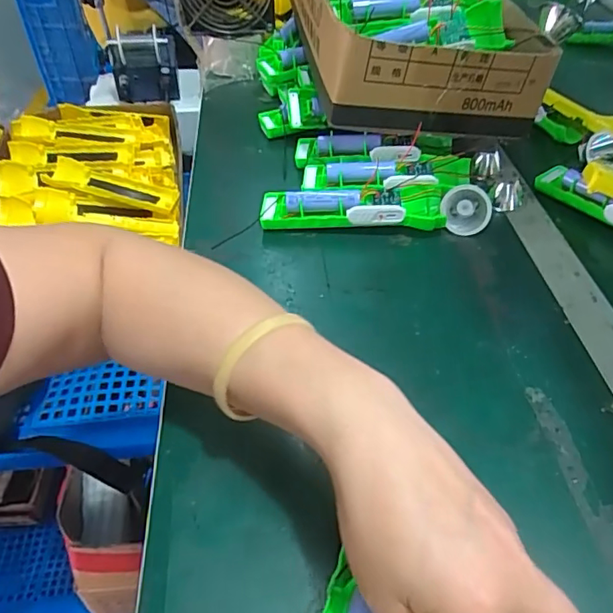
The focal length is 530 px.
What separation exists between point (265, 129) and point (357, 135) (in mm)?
125

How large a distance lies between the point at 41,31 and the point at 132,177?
169.9 cm

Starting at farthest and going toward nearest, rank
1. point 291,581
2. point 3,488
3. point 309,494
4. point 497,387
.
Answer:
point 3,488, point 497,387, point 309,494, point 291,581

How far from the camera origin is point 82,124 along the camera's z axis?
2.739 ft

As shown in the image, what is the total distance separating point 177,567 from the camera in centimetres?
28.4

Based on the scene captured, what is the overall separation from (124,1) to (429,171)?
1274 mm

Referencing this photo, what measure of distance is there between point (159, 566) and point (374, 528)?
0.136m

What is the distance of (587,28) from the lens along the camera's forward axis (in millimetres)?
797

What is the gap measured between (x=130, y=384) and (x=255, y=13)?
0.502 meters

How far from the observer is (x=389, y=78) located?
44.6 cm

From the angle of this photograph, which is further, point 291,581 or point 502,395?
point 502,395

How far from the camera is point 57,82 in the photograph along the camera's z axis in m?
2.146

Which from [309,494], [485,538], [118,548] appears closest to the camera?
[485,538]

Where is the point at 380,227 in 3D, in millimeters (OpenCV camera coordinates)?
(68, -73, 474)

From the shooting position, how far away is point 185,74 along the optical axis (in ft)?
3.843

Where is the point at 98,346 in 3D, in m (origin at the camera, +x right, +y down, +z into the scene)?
(-0.121, 0.023, 0.322)

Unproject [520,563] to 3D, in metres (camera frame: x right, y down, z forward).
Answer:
(0.084, 0.099, 0.204)

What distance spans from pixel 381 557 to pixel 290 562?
93 mm

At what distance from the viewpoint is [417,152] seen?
52.1cm

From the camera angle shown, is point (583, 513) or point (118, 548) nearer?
point (583, 513)

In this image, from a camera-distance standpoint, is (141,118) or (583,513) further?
(141,118)

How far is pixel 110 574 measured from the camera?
2.586ft

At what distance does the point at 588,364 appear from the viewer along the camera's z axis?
36.5 centimetres
